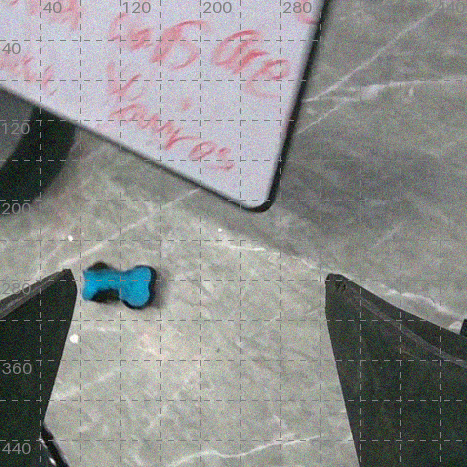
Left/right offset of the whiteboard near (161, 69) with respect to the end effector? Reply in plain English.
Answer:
The left/right displacement of the whiteboard near (161, 69) relative to the tool tip is 1.1 in to the left.
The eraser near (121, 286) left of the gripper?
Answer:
yes
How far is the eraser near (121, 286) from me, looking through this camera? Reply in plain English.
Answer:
Along the camera's viewing axis, the eraser near (121, 286) is 15.2 in out.
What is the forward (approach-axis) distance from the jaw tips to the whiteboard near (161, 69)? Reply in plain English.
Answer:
The forward distance from the fingertips along the tool axis to the whiteboard near (161, 69) is 6.5 in.
